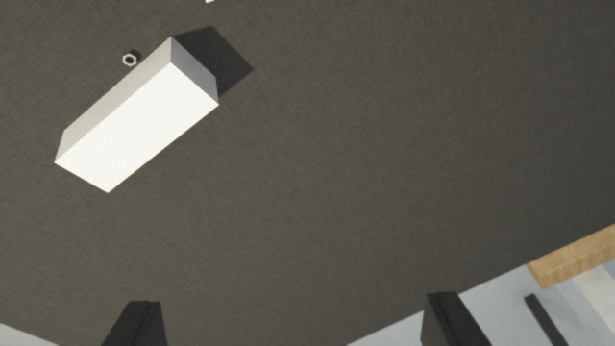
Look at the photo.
what's the gap in depth from point column 278, row 297 to point column 398, row 329 154cm
Give me the range from the camera to the nut at pixel column 130, row 61. 35cm
Which of the block at pixel column 138, row 116 or point column 335, row 321 is the shorter distance from the camera? the block at pixel column 138, row 116
